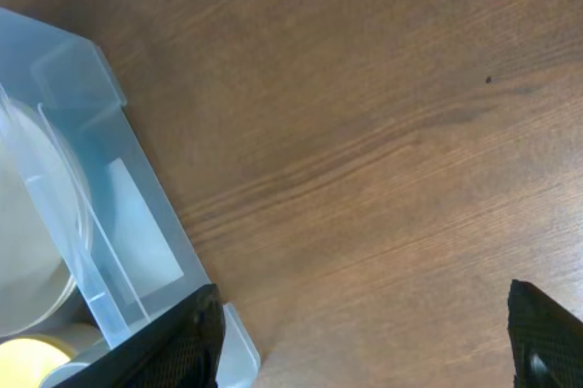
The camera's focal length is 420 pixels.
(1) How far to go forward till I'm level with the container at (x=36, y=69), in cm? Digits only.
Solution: 22.3
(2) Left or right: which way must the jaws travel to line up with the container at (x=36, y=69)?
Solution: left
